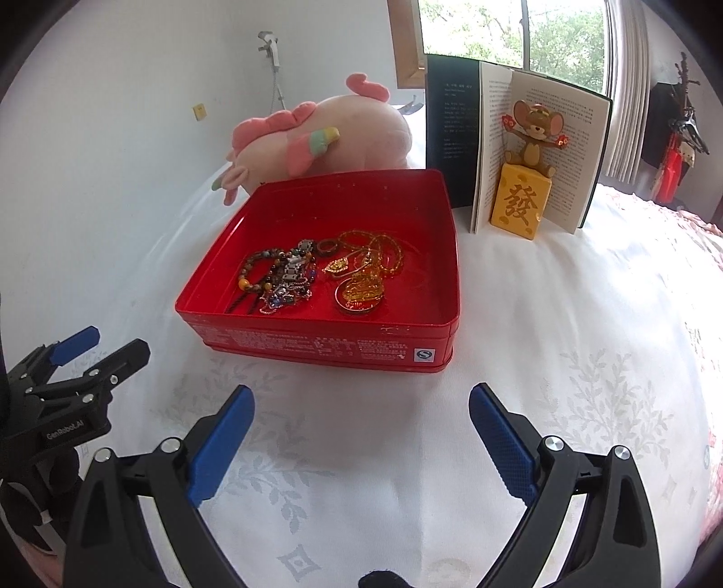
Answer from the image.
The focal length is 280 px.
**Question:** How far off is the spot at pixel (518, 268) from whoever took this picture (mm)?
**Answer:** about 275 millimeters

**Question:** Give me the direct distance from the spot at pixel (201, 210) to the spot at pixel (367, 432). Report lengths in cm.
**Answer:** about 55.7 centimeters

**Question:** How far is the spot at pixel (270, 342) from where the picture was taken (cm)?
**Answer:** about 22.3 centimeters

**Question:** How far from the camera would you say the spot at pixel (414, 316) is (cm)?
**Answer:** about 25.7 centimeters

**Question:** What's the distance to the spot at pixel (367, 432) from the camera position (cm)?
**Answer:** about 19.8 centimeters

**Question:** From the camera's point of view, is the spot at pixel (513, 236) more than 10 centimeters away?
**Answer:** yep

